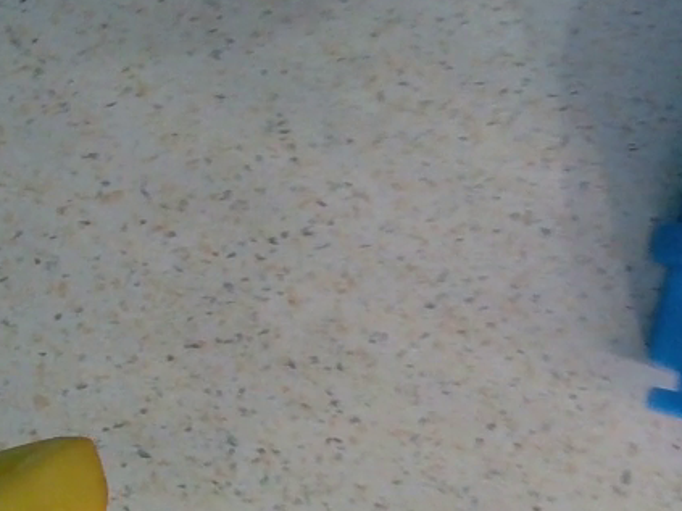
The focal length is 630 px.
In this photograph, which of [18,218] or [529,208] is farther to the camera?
[529,208]

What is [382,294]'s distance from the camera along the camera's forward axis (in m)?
0.231

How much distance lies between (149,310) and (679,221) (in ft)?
0.698

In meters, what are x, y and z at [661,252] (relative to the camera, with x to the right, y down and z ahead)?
(0.130, -0.001, 0.243)

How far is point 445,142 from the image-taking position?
0.776 feet

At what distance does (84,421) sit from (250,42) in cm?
13.9

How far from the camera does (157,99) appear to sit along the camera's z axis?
0.718 ft

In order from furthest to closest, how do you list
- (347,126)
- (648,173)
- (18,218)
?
(648,173)
(347,126)
(18,218)

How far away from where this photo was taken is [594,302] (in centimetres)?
24.6

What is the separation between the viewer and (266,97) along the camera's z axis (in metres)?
0.225

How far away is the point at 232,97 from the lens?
223mm

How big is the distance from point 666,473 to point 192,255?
0.683 feet

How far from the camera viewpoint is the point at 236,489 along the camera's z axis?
0.718ft

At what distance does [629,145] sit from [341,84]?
123 mm

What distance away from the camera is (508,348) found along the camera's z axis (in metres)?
0.238

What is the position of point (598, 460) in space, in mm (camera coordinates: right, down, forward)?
(104, 82, 243)

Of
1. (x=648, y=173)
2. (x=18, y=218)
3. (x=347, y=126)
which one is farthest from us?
(x=648, y=173)

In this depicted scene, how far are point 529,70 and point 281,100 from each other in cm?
10.0

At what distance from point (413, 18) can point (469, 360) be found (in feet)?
0.432

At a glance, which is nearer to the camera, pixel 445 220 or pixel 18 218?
pixel 18 218

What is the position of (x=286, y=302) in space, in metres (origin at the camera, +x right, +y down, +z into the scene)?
(-0.019, 0.016, 0.224)

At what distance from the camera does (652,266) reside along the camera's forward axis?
0.251 metres
